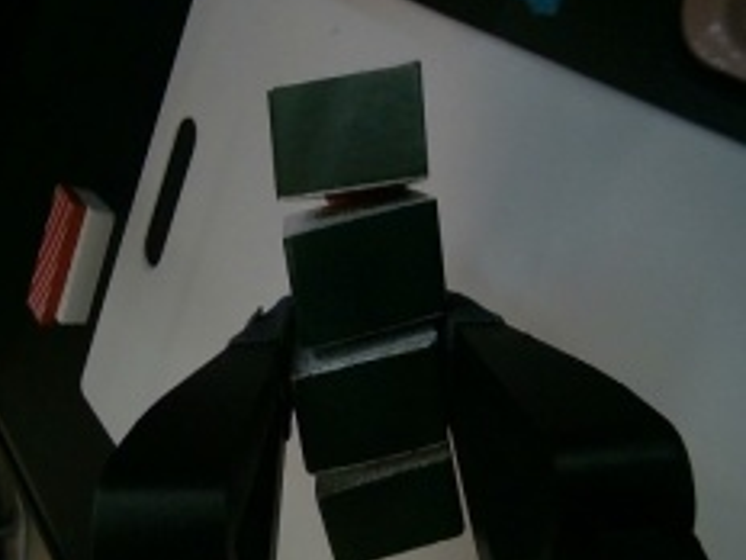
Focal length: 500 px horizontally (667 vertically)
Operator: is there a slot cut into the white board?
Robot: yes, there is
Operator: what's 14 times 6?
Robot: 14 times 6 is 84.
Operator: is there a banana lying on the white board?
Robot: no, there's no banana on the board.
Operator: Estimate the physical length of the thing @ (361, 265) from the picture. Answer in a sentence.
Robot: The maximum extent of the thing @ (361, 265) is roughly 0.033 meters.
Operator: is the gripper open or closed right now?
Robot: it's closed around the dark blocky thing between its fingers.
